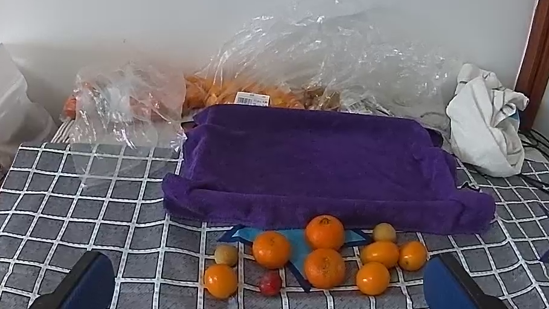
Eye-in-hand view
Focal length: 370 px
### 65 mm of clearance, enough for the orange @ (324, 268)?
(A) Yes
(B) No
A

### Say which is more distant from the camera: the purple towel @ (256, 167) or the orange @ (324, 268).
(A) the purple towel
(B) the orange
A

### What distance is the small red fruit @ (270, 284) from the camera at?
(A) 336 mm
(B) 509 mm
A

